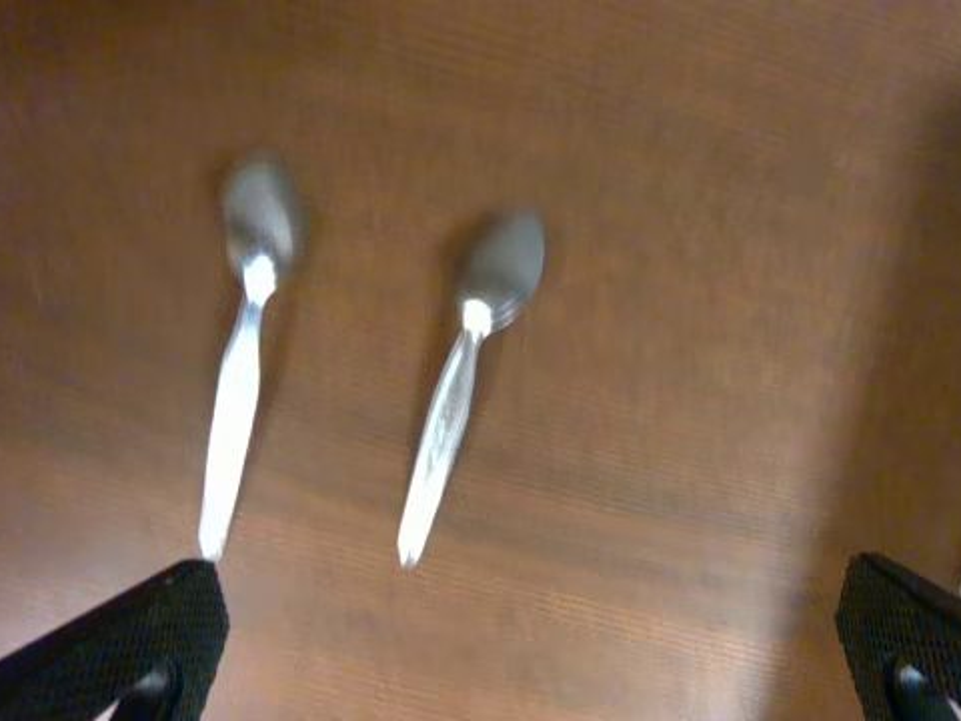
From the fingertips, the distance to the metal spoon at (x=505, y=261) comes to 15.0 cm.
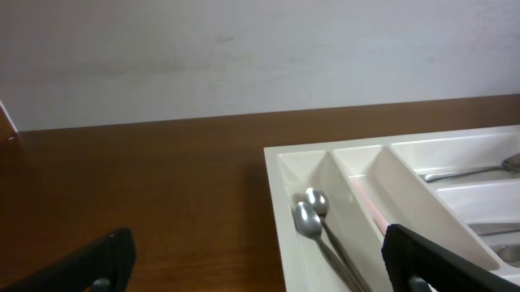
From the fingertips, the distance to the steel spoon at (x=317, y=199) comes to 24.2 cm.
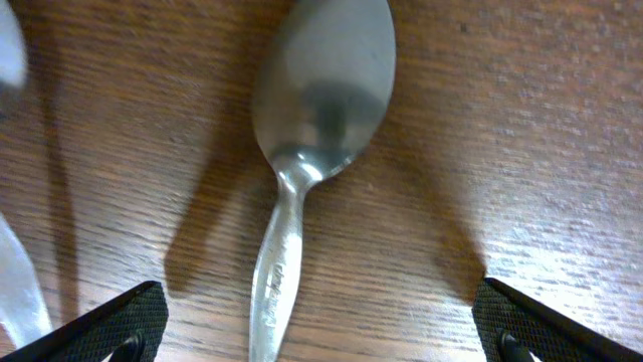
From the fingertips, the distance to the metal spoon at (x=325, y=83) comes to 6.0 cm.
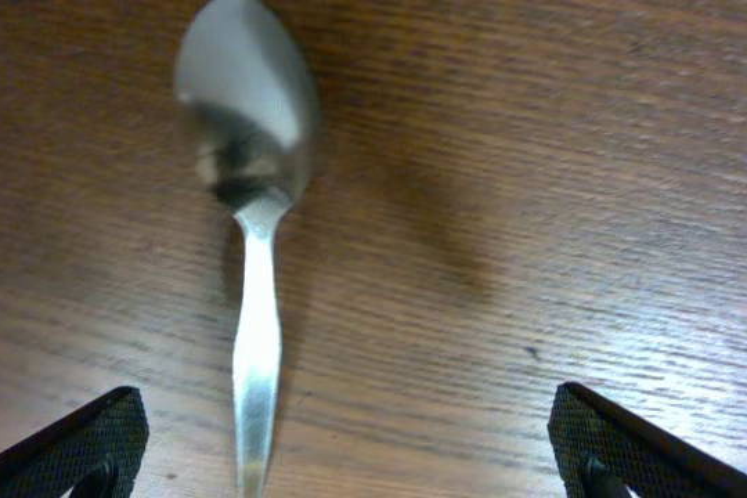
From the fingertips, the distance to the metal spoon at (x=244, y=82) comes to 7.0 cm.
